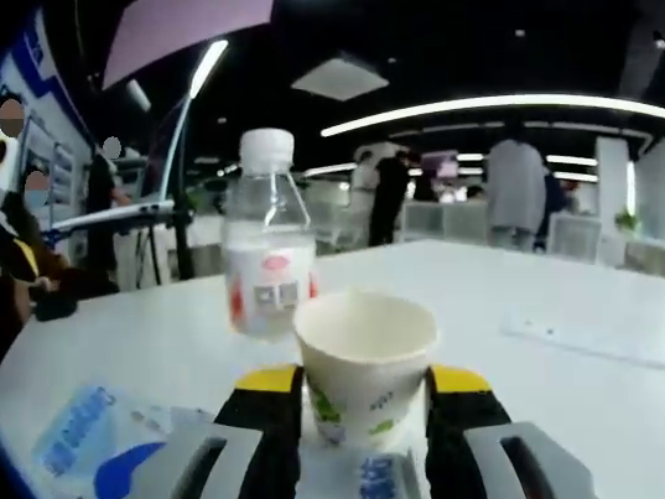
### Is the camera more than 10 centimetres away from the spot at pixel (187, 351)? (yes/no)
Yes

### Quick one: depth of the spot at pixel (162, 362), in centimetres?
Roughly 19.2 centimetres.

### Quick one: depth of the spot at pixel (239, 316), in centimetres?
Around 13.8 centimetres.

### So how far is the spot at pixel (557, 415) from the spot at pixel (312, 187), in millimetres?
Somewhere around 5297 millimetres.

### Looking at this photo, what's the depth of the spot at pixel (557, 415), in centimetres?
Its depth is about 10.2 centimetres.

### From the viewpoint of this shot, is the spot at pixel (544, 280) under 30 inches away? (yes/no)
Yes

